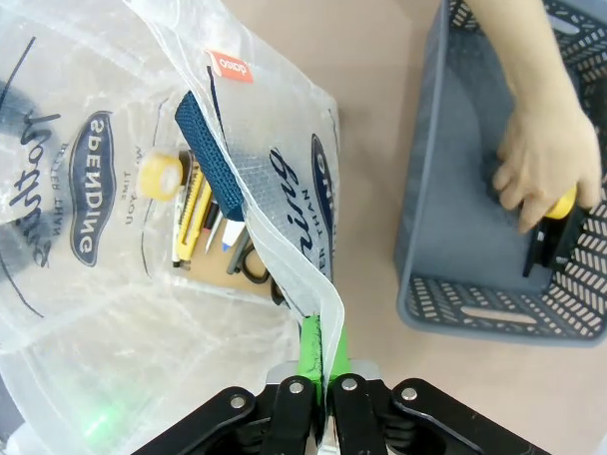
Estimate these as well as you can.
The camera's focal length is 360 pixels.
The yellowish roll at column 159, row 174 appears at a camera distance of 34.5 cm.
The surface at column 152, row 255 has a depth from the camera of 37.1 cm.
Going straight from the surface at column 455, row 290 to the yellowish roll at column 159, row 174 covers 32.0 cm.
The estimated depth of the surface at column 455, row 290 from the camera is 33.6 cm.
